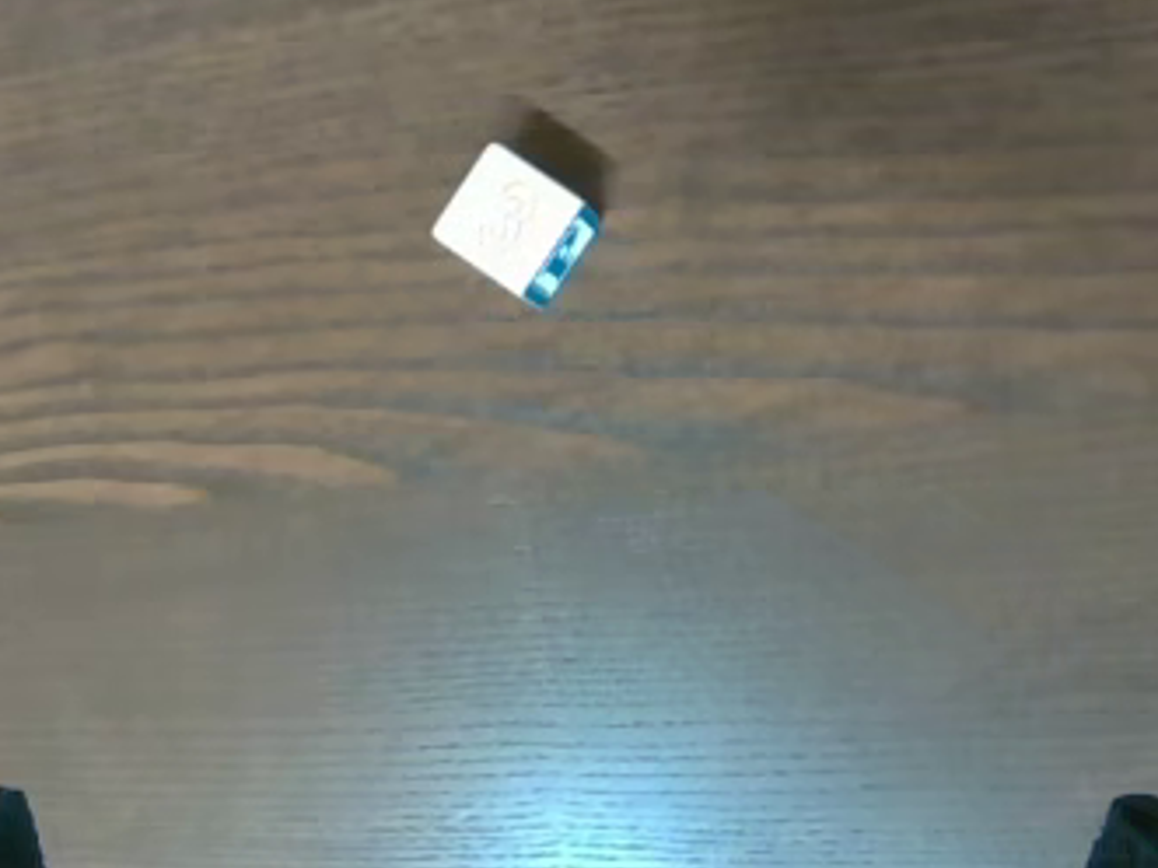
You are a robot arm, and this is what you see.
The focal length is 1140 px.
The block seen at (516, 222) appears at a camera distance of 30 centimeters.
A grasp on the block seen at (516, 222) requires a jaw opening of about 4 centimeters.
